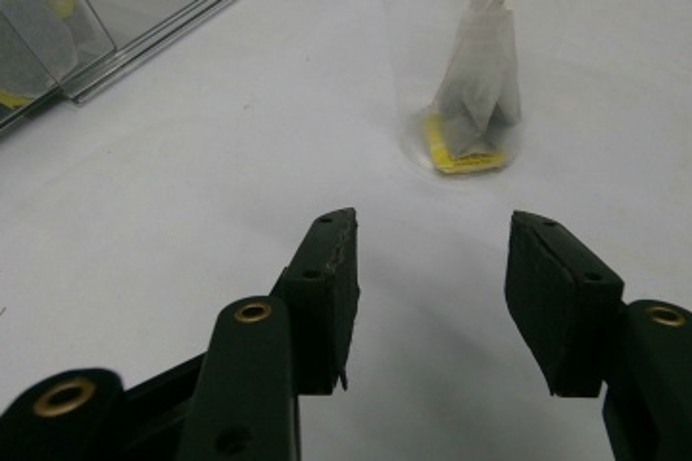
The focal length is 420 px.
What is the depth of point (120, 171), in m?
0.17
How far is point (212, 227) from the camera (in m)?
0.15
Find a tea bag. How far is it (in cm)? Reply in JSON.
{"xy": [477, 87], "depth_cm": 14.3}
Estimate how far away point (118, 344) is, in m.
0.12
